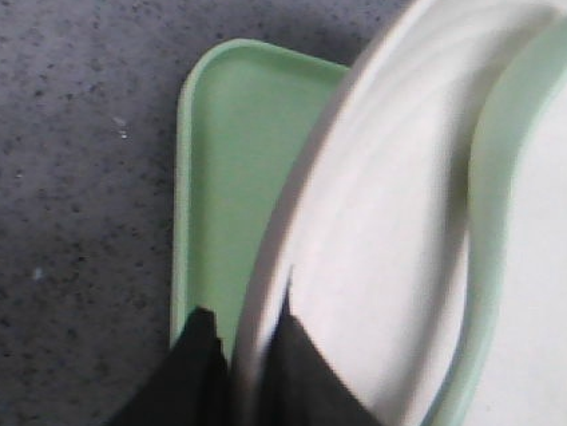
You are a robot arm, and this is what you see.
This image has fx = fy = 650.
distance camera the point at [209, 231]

About 25.0 cm.

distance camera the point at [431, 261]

About 17.7 cm.

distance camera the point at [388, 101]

About 15.8 cm.

